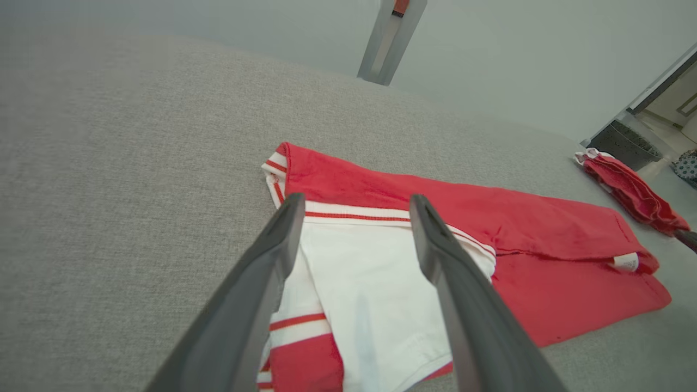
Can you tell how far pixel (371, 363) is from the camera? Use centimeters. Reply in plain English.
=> From the lens, pixel (371, 363) is about 14.3 cm away.
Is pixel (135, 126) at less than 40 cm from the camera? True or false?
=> true
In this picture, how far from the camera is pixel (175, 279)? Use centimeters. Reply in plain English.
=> The depth of pixel (175, 279) is 15.2 cm.
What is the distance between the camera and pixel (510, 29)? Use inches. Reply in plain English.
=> Pixel (510, 29) lies at roughly 26.4 in from the camera.
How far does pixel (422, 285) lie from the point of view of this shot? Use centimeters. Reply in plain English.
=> Along the camera's viewing axis, pixel (422, 285) is 18.3 cm out.
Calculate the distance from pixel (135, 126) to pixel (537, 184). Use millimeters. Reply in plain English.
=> distance from pixel (135, 126) to pixel (537, 184) is roughly 452 mm
